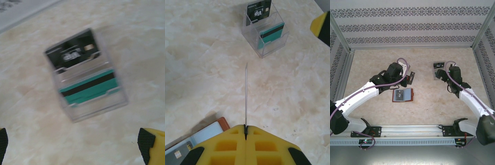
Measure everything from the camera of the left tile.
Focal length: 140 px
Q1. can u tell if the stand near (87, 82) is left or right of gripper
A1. right

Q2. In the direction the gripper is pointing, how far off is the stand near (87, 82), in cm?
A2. 12.6cm

